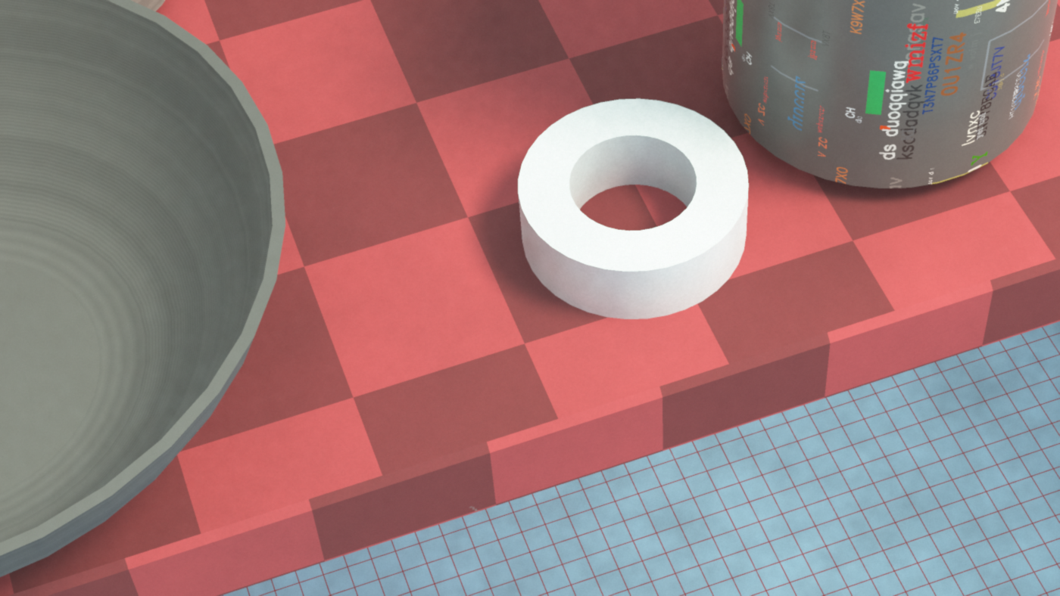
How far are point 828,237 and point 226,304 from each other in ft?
0.51

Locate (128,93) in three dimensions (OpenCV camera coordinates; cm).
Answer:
(-10.2, -5.2, 52.7)

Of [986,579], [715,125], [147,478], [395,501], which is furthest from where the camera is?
[986,579]

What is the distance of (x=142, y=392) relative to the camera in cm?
50.4

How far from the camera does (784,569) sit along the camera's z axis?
61.39 inches

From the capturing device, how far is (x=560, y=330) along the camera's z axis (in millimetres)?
518

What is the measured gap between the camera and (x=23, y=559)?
1.414 ft

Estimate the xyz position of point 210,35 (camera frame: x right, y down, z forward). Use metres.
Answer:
(-0.090, -0.074, 0.589)

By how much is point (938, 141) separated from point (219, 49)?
0.20 m

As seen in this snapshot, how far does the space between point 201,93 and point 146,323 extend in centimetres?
5.9

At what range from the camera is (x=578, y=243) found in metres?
0.51

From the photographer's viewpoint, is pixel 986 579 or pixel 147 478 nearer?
pixel 147 478

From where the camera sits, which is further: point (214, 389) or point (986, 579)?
point (986, 579)

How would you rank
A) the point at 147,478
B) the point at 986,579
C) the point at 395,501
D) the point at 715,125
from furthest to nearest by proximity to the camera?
the point at 986,579 > the point at 715,125 > the point at 395,501 > the point at 147,478

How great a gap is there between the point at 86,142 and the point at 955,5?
0.724 ft

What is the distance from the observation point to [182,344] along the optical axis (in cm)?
50.3

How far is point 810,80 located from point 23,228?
205 millimetres

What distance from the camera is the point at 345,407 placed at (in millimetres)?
507

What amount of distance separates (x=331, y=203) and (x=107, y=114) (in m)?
0.06

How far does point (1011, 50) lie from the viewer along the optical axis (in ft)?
1.66

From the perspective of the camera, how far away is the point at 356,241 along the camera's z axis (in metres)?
0.54

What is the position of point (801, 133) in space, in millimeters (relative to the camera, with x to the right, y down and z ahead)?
(69, -42, 528)
